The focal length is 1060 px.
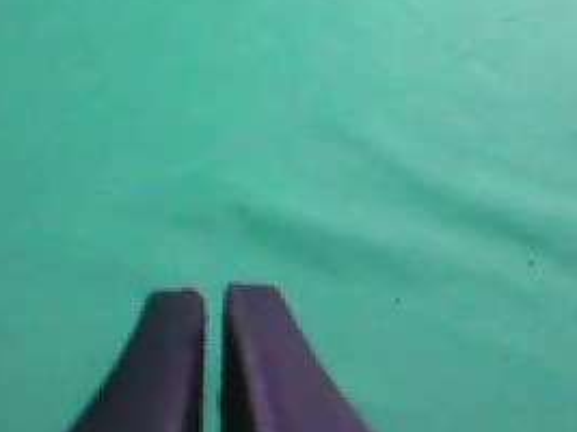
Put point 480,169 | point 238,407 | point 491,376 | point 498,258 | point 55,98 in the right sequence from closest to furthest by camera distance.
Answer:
point 238,407 < point 491,376 < point 498,258 < point 480,169 < point 55,98

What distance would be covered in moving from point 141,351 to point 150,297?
0.303 meters

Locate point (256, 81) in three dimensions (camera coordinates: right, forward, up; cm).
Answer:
(-1.4, 48.1, 6.1)

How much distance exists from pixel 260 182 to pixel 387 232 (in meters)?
0.057

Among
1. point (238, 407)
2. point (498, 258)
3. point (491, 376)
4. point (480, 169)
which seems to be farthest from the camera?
point (480, 169)

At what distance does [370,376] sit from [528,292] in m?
0.069

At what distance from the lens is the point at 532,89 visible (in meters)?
0.473

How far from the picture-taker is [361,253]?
1.361 ft

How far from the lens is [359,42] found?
1.633 feet

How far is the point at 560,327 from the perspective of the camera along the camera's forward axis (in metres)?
0.393

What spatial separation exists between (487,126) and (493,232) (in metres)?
0.058

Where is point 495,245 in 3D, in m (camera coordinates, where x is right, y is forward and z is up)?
(0.078, 0.417, -0.010)

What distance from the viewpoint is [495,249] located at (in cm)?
41.6

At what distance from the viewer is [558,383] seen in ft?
1.243

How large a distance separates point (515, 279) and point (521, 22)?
0.152 meters

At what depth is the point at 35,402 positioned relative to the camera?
1.228 feet

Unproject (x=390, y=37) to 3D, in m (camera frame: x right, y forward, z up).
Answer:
(0.048, 0.498, 0.084)

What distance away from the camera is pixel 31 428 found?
14.51 inches

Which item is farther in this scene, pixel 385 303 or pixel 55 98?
pixel 55 98

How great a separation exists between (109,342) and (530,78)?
0.725ft

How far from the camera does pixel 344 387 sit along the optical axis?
14.86 inches

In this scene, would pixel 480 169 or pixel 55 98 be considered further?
pixel 55 98
